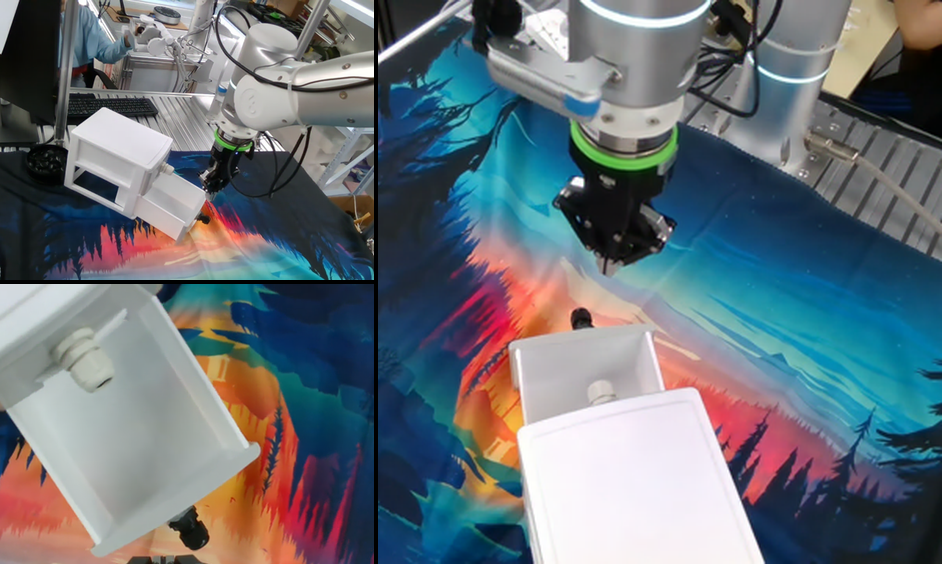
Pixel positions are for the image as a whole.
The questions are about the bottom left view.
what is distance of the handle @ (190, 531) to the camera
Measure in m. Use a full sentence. The depth of the handle @ (190, 531) is 0.367 m.
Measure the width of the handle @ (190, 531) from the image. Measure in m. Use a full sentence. The handle @ (190, 531) is roughly 0.023 m across.
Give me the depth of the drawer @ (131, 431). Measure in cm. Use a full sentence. In this image, the depth of the drawer @ (131, 431) is roughly 43.2 cm.
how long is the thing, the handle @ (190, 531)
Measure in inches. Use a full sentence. Taking its longest dimension, the handle @ (190, 531) measures about 1.4 in.
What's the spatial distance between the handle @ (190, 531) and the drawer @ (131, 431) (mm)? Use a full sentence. A string stretched from the handle @ (190, 531) to the drawer @ (131, 431) would measure 126 mm.
